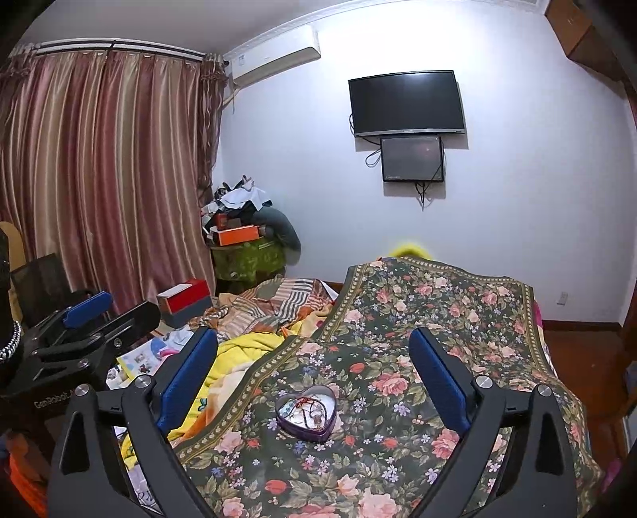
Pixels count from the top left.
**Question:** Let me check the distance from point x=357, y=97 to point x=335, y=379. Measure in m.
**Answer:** 1.62 m

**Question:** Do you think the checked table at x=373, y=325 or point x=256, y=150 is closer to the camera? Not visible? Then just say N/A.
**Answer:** N/A

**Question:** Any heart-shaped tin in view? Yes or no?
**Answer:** yes

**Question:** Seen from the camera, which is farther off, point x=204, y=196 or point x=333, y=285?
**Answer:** point x=204, y=196

